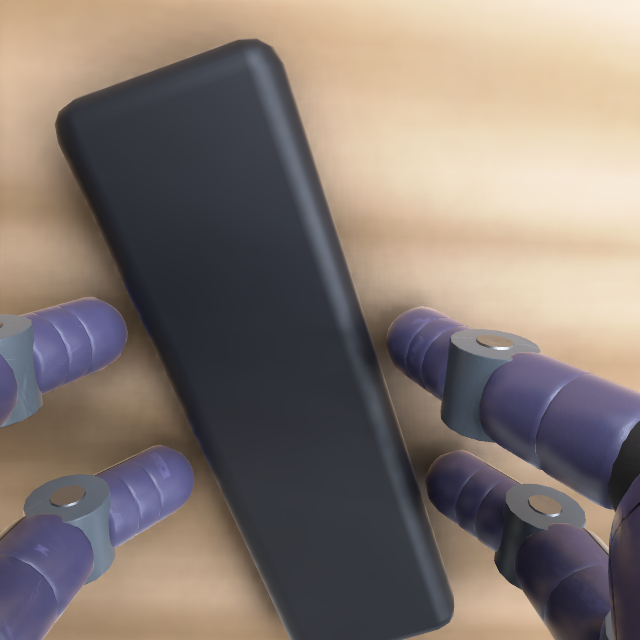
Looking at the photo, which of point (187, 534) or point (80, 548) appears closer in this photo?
point (80, 548)

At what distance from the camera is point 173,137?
11.8cm

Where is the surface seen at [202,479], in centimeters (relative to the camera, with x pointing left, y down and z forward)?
(3.7, 5.0, 16.7)

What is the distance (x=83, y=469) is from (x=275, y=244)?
3.79 inches

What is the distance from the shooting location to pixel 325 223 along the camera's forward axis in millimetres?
128

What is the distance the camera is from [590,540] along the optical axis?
4.86 inches

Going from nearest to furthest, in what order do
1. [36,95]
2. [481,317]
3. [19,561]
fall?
[19,561]
[36,95]
[481,317]

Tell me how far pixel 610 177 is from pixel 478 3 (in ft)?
0.18

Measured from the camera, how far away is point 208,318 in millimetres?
131

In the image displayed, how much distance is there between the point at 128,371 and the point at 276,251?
0.06m

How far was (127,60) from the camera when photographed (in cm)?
12.9

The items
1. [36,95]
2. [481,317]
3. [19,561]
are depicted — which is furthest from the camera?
[481,317]

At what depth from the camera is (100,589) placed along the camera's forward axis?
0.18 metres

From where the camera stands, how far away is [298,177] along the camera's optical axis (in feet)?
0.40

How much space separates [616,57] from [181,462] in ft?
0.51

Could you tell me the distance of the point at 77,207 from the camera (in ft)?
0.46

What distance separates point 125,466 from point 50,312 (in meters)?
0.05

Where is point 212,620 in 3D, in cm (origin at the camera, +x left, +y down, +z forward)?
(3.7, 10.4, 18.5)

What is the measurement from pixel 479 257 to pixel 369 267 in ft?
0.10

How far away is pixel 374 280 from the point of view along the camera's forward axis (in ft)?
0.49

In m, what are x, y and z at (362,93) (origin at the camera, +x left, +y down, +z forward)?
(-0.011, -0.056, 0.133)

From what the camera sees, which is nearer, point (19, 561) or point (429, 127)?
point (19, 561)
